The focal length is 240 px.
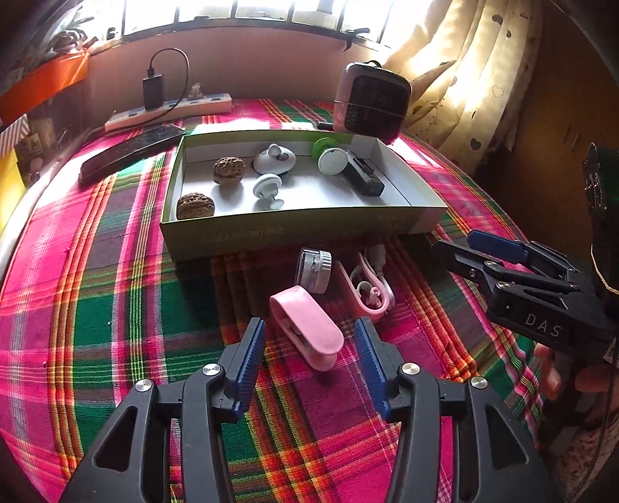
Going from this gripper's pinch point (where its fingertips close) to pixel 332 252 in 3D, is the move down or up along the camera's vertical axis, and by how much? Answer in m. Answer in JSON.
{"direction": "up", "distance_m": 0.042}

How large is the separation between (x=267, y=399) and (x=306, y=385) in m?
0.023

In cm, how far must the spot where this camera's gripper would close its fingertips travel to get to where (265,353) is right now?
2.9

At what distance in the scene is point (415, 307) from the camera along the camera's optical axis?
162 millimetres

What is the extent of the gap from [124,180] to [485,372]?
0.391 m

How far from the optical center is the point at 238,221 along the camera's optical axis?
0.452ft

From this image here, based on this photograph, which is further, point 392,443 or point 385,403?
point 392,443

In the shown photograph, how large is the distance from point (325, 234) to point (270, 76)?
53.0 centimetres

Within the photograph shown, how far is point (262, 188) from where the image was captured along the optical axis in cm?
18.8

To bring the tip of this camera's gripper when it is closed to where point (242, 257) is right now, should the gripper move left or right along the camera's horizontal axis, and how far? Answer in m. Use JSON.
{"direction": "left", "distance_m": 0.046}

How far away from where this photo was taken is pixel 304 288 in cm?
14.1

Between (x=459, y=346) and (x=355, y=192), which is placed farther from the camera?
(x=355, y=192)

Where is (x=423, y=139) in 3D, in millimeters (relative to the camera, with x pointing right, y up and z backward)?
(399, 431, -688)

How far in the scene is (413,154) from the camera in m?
0.376

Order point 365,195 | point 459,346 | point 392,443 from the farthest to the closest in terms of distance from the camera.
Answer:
point 365,195
point 459,346
point 392,443

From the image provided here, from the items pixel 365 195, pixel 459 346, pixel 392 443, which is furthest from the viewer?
pixel 365 195

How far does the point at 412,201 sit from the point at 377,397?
22.4 cm

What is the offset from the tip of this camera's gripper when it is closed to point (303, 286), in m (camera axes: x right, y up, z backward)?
(-0.003, 0.021, -0.010)

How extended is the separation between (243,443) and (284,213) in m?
0.133

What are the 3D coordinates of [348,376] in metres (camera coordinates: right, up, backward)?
(0.022, -0.065, -0.123)

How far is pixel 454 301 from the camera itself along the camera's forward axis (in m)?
0.173

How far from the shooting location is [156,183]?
0.655ft

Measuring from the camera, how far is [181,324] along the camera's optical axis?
124 mm

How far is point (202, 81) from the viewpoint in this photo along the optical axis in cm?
39.7

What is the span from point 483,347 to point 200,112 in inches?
20.39

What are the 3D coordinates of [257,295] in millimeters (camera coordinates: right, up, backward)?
(-32, -21, -147)
